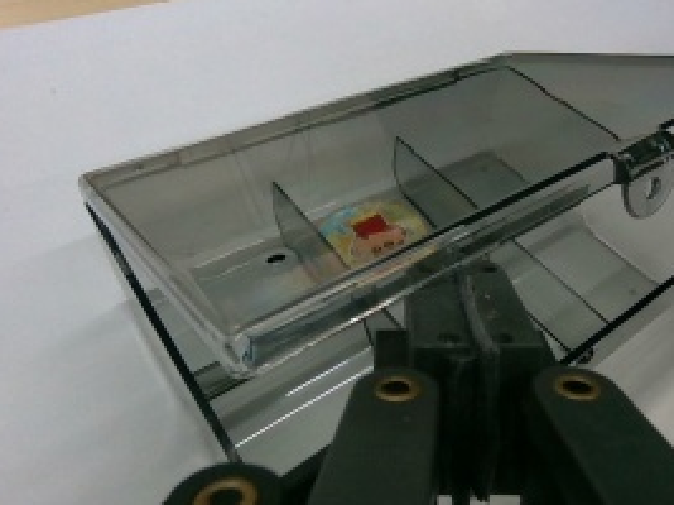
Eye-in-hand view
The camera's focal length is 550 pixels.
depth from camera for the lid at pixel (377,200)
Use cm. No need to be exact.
About 23 cm.

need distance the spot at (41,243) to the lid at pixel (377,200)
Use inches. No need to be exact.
Looks like 5 in.

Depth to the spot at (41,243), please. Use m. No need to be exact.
That's 0.22 m.

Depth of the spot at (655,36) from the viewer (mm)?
Looks like 390 mm.

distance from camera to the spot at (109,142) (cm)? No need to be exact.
Maybe 26 cm.

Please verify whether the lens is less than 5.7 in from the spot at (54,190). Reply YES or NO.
NO

